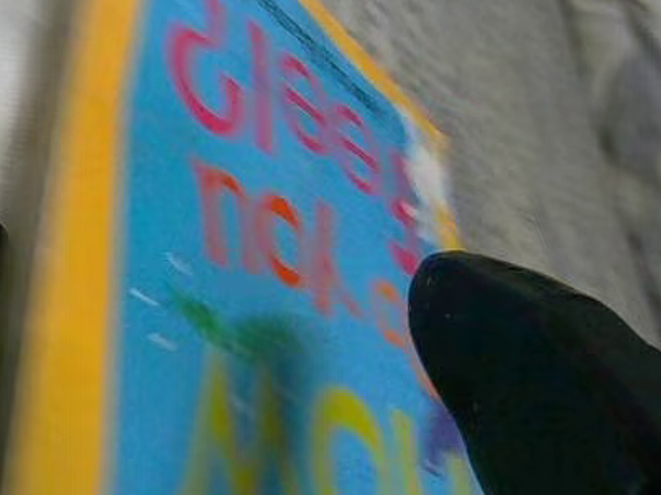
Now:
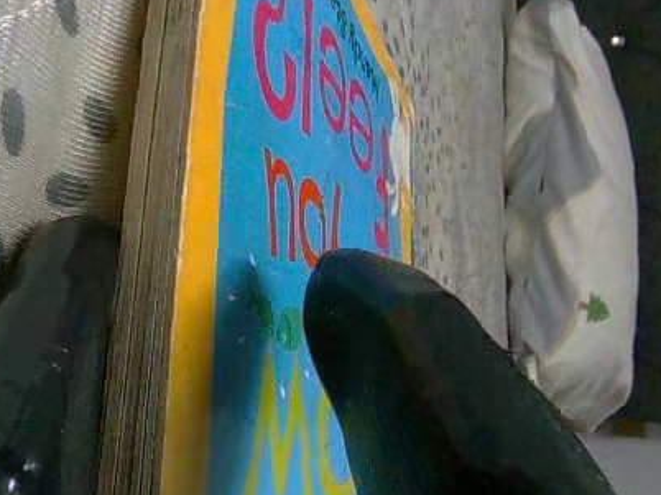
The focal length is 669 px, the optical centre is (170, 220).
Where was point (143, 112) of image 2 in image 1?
moved
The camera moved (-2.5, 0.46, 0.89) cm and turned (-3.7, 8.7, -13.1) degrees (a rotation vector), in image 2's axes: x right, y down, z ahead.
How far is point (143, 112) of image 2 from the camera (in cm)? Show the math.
Match in image 1: it moved, so can't triangulate
Depth: about 10.7 cm
